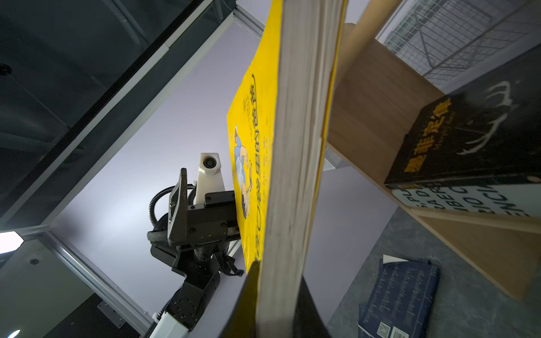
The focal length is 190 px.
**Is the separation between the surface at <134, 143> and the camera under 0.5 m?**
No.

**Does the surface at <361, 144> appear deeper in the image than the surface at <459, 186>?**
Yes.

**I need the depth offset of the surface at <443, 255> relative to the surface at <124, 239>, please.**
Around -0.224 m.

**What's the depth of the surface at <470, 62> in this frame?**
Around 0.302 m.

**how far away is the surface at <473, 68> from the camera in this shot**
Around 0.316 m.

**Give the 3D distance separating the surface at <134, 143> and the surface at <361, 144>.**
Around 0.782 m.

